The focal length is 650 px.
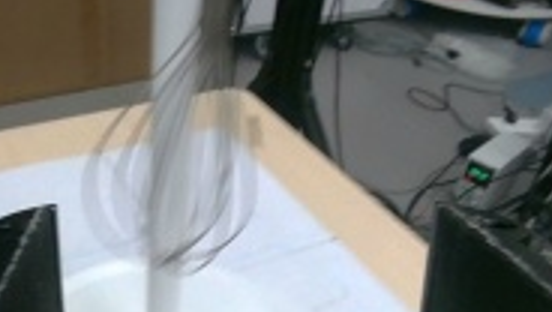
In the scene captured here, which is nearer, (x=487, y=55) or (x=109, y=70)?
(x=109, y=70)

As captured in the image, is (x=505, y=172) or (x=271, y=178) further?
(x=505, y=172)

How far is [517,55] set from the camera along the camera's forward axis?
8.842ft

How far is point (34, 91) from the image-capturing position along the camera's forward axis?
1.926 metres

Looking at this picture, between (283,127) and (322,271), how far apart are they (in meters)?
0.240

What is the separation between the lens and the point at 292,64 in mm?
1458

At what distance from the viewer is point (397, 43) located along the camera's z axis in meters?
2.645

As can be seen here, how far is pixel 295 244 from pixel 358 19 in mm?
2200

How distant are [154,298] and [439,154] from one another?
1754 millimetres

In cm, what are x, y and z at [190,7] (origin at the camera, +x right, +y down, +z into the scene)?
(-3.3, -5.6, 25.4)

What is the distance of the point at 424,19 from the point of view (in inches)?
114.18

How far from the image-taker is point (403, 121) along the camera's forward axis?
2.164 m

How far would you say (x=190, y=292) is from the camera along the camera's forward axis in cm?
45.4

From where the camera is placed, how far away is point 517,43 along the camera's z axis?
2793 mm

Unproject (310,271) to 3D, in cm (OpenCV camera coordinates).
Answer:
(2.6, 9.0, 51.0)

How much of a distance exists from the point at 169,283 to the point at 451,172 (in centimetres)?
168.4

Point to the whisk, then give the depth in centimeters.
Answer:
(178, 151), 28.9 centimeters

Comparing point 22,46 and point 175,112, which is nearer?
point 175,112
